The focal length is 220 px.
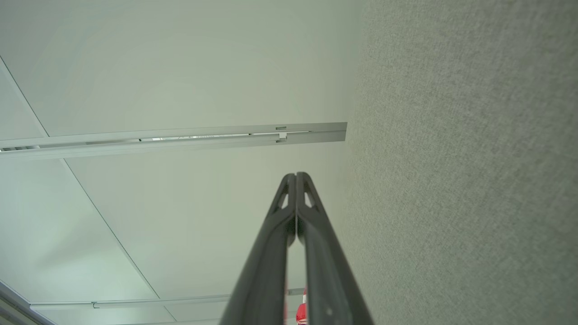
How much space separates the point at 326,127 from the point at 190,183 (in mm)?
549

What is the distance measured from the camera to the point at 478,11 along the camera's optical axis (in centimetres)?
13.2

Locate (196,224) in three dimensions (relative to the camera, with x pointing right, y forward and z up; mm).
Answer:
(-392, 965, -266)

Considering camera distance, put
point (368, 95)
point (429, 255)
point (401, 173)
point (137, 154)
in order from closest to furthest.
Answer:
1. point (429, 255)
2. point (401, 173)
3. point (368, 95)
4. point (137, 154)

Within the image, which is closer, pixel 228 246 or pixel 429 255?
pixel 429 255

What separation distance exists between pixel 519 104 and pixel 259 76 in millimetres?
619

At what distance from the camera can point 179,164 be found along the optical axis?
31.60 inches

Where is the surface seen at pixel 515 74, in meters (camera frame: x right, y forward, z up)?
(0.122, 0.113, 0.048)

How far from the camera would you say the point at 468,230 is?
147mm

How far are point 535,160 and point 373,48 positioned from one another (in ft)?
0.78

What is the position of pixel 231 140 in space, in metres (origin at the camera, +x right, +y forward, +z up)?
(-0.189, 0.762, 0.076)

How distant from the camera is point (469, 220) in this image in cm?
14.6

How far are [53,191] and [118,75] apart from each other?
56.1cm

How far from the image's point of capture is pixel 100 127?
714 millimetres

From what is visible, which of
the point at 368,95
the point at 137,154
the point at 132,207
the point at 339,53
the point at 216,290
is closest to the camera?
the point at 368,95

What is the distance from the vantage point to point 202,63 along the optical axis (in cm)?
62.7

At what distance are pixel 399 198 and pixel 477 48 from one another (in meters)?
0.14

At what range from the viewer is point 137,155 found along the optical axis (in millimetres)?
769

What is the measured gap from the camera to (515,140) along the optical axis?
11.6cm

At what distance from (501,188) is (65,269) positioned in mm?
1632

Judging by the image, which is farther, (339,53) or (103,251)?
(103,251)

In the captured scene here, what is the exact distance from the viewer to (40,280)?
1087 mm
